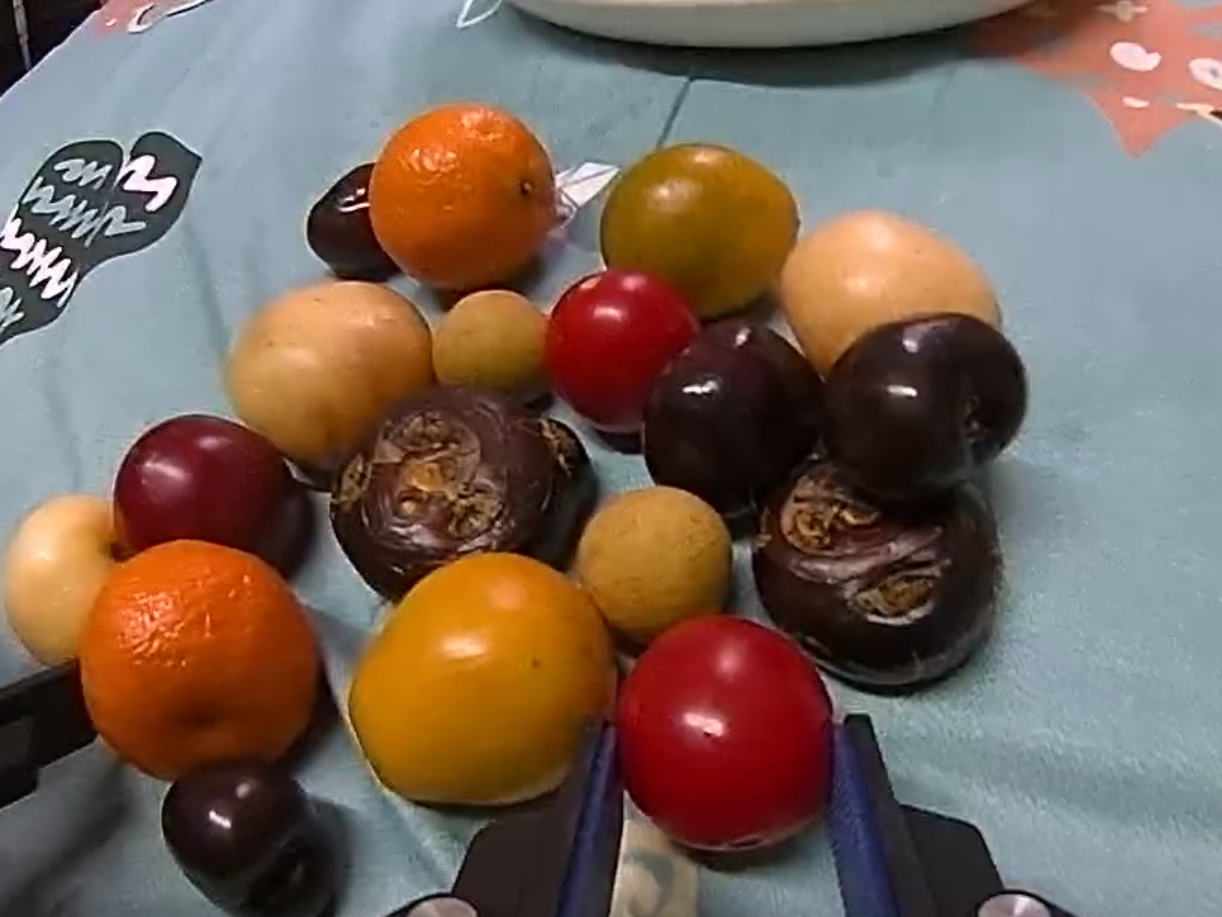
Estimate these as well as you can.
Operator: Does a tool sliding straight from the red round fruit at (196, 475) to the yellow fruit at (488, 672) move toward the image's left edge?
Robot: no
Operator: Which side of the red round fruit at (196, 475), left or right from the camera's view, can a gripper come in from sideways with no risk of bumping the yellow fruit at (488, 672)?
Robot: left
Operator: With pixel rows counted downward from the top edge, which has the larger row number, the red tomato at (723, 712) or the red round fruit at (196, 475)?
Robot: the red tomato
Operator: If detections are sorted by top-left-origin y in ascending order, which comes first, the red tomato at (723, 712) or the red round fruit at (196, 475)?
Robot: the red round fruit
